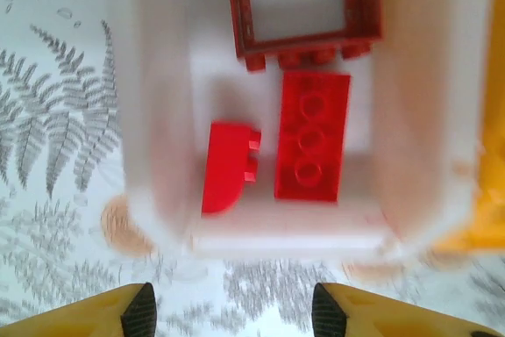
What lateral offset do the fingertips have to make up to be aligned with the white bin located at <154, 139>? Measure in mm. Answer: left by 30 mm
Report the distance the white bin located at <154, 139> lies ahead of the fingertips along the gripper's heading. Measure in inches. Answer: 2.1 in
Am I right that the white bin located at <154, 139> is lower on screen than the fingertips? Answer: no
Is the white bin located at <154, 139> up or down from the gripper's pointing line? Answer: up
